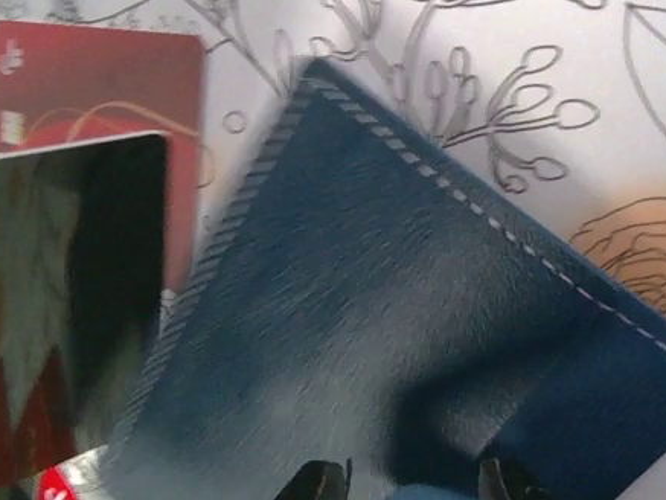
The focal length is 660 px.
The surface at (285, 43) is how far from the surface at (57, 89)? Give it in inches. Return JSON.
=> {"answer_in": 3.0}
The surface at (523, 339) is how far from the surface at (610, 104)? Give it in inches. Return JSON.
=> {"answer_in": 1.4}
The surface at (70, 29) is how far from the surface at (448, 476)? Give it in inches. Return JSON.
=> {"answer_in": 5.3}
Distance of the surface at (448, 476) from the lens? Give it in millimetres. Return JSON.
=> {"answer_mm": 103}
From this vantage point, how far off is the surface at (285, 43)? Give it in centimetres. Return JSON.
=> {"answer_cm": 12.2}
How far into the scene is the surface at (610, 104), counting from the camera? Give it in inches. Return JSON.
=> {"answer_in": 3.4}
